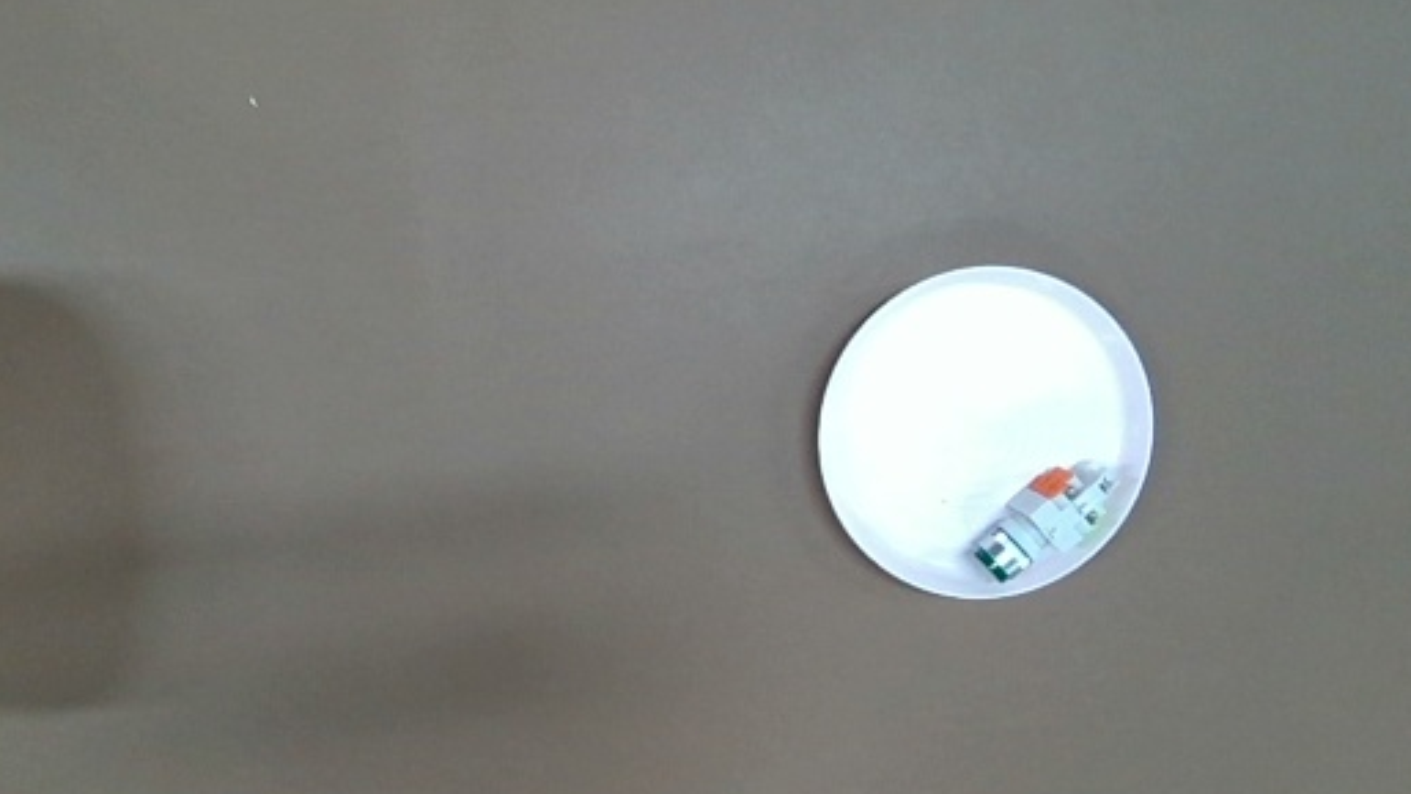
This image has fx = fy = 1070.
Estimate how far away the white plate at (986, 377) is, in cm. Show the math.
Actual size ≈ 18.5 cm
Edge pixels: (819, 432), (1151, 432)
Size in the image = 1151 − 819 = 332 px
Depth = focal length × actual size ÷ size in the image = 1070 × 18.5 ÷ 332 = 59.6 cm
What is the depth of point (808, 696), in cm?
62.6
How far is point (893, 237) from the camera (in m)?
0.59
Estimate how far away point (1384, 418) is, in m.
0.60
